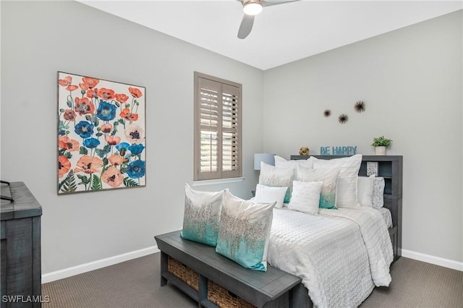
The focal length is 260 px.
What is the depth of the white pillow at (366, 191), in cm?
310.2
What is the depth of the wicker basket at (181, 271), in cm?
233.8
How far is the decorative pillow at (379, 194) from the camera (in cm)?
317.8
